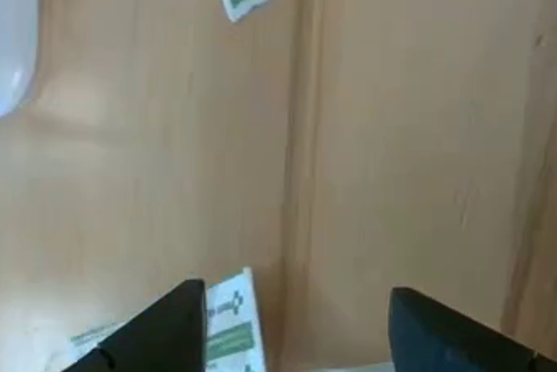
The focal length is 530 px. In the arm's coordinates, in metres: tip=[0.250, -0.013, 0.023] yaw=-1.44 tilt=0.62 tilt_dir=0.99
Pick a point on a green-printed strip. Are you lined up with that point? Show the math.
Green-printed strip: pixel (227, 346)
Where the gripper would land if lowered vertically: (354, 294)
Offset right in the image ~ -0.039 m
Offset up in the image ~ -0.017 m
Image right, in the arm's axes = (cos(yaw), sin(yaw)) = (cos(-1.44), sin(-1.44)) = (0.130, -0.991)
Image up, in the arm's axes = (-sin(yaw), cos(yaw)) = (0.991, 0.130)
Move = offset right * image right + offset up * image up = -0.039 * (0.130, -0.991) + (-0.017) * (0.991, 0.130) = (-0.022, 0.036) m
New position = tip + move = (0.250, -0.013) + (-0.022, 0.036) = (0.228, 0.023) m
Distance to move = sqrt((-0.022)**2 + 0.036**2) = 0.042 m
Lined up (within 0.02 m)? 0.042 >= 0.02, so no
